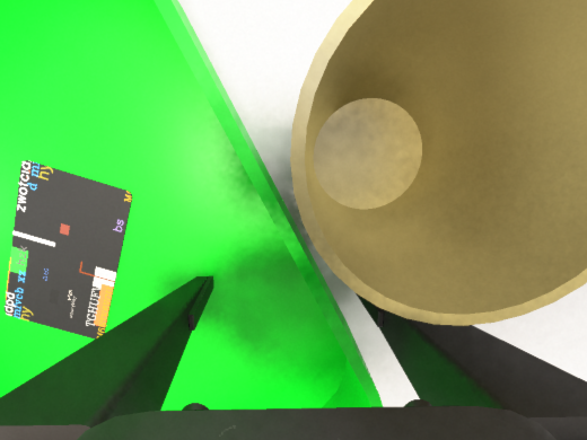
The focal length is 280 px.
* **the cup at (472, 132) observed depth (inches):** 4
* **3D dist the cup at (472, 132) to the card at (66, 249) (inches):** 7
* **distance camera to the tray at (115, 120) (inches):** 5
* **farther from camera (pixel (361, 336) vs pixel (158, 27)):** pixel (361, 336)
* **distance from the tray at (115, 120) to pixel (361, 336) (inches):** 7
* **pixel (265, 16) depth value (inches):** 5
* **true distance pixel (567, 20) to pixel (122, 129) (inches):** 6
